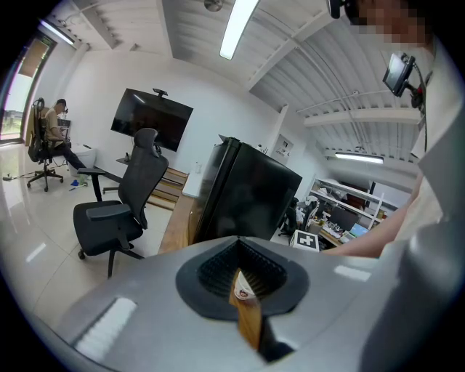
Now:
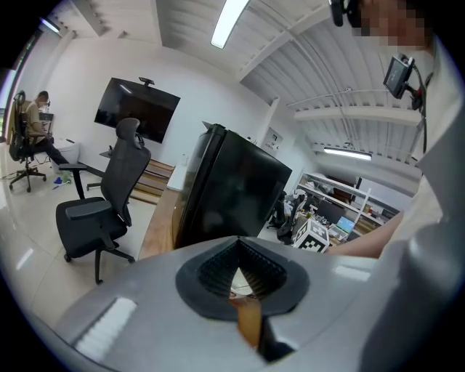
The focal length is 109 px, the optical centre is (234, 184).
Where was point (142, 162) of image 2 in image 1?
[160, 169]
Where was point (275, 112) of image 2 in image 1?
[285, 119]
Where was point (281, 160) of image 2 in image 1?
[291, 167]
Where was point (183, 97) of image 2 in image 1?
[196, 108]
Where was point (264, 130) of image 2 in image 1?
[274, 137]
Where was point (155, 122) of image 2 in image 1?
[168, 131]
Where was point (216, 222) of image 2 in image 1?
[229, 227]
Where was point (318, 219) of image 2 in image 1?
[331, 226]
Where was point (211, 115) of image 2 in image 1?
[224, 126]
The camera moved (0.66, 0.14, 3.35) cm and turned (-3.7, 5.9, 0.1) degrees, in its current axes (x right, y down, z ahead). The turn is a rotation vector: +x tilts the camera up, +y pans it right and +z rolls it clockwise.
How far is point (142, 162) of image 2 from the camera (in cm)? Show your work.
Same point in image 1: (160, 169)
Lens distortion: too large to triangulate
Depth by eye ≈ 55.6 cm
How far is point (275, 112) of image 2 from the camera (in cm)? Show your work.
Same point in image 1: (285, 119)
Lens distortion: too large to triangulate
Depth by eye ≈ 204.0 cm
